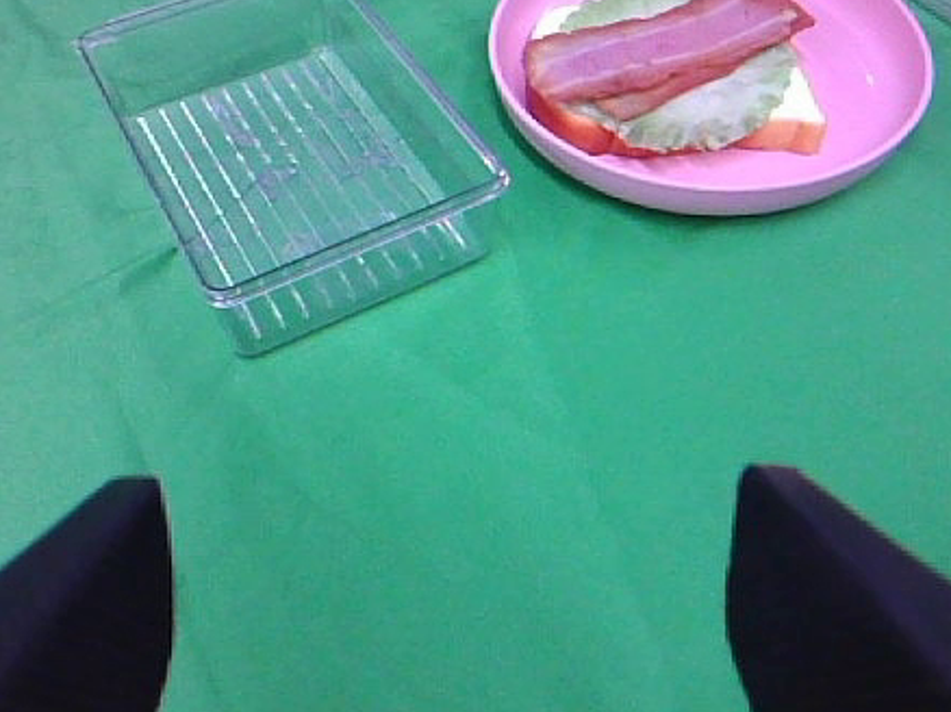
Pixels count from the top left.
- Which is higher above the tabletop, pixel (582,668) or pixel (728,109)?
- It's pixel (728,109).
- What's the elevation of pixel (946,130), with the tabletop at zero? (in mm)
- It's 0 mm up.
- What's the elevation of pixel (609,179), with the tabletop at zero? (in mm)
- Its height is 22 mm.
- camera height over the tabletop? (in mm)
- The camera is at 359 mm.
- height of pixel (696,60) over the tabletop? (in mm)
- It's 33 mm up.
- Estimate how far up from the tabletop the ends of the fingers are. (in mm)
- The drop is 247 mm.
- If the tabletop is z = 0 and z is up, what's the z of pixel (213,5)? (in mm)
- Its height is 43 mm.
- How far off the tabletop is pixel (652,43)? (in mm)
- It's 36 mm up.
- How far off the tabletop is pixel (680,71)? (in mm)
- Its height is 32 mm.
